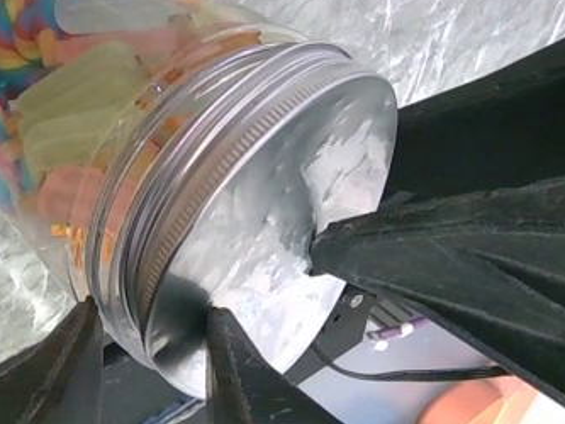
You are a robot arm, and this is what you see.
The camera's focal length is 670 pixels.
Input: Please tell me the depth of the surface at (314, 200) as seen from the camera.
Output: 5.9 inches.
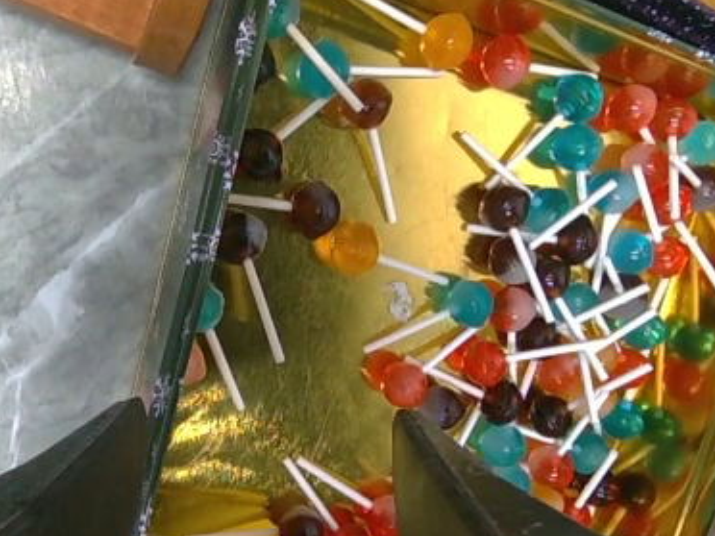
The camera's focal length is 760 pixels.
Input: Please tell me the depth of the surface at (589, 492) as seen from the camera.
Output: 9.9 inches.
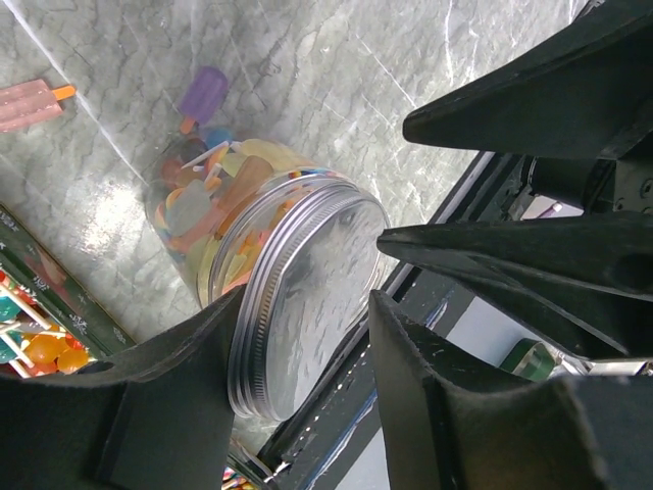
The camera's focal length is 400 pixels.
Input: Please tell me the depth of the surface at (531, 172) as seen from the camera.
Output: 15.2 inches.
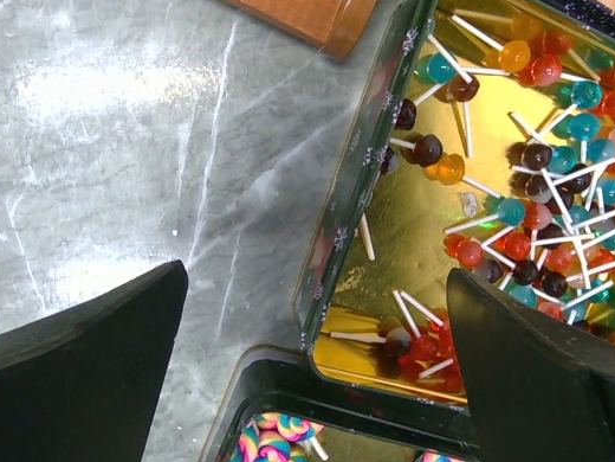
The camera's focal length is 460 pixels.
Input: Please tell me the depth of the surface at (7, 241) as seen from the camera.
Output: 8.4 inches.
